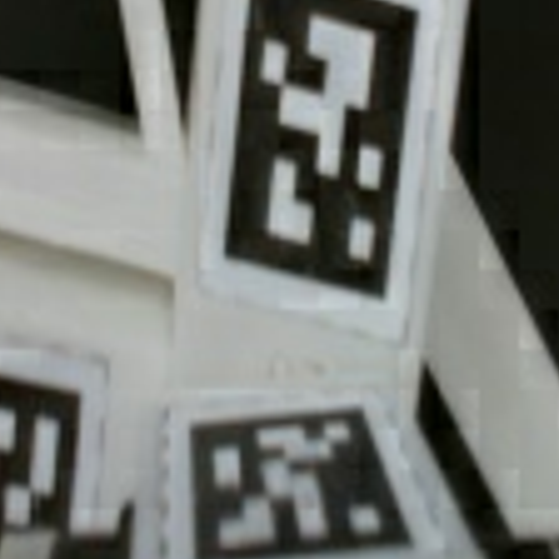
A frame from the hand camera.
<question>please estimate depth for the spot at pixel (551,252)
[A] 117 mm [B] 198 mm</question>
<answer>B</answer>
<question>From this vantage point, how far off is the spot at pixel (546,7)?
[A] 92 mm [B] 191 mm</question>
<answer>B</answer>
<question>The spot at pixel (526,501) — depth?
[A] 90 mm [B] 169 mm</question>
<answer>B</answer>
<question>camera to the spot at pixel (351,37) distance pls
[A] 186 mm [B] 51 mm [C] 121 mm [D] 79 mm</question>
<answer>C</answer>
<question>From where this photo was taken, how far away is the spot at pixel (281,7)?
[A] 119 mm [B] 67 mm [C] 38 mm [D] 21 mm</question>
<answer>A</answer>
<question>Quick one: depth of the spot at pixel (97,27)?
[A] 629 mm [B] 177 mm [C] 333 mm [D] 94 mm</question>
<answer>B</answer>
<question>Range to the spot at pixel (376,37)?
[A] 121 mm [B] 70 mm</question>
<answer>A</answer>
